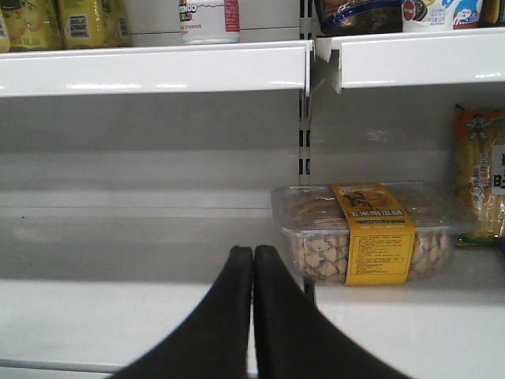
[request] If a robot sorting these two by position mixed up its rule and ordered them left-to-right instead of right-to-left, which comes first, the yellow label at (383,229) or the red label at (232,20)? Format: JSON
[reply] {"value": "the red label"}
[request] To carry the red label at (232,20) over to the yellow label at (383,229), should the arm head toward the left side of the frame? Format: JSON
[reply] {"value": "no"}
